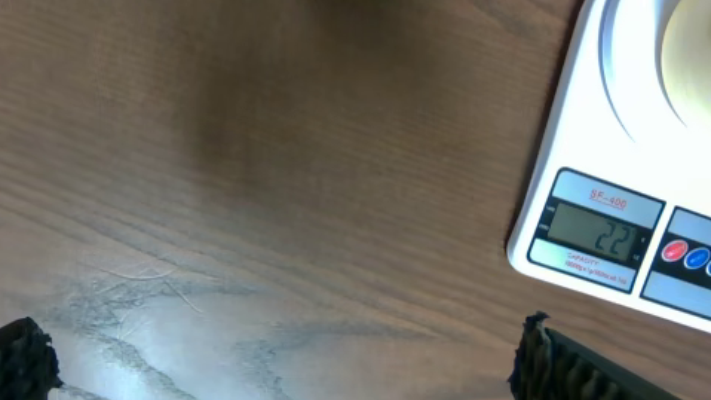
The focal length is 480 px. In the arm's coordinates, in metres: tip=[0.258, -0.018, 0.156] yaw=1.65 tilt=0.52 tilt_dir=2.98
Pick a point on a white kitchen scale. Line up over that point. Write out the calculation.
White kitchen scale: pixel (637, 223)
Spot straight below the gripper: (244, 261)
Error right in the image ≈ 0.215 m
Error up in the image ≈ 0.021 m
Image right, in the arm's axes = (cos(yaw), sin(yaw)) = (cos(1.65), sin(1.65)) = (-0.079, 0.997)
Image up, in the arm's axes = (-sin(yaw), cos(yaw)) = (-0.997, -0.079)
Move = error right × image right + error up × image up = 0.215 × (-0.079, 0.997) + 0.021 × (-0.997, -0.079) = (-0.038, 0.213) m
New position = tip + move = (0.258, -0.018) + (-0.038, 0.213) = (0.220, 0.195) m
Distance to move = √((-0.038)² + 0.213²) = 0.216 m
Already lined up (within 0.02 m)? 0.216 ≥ 0.02, so no
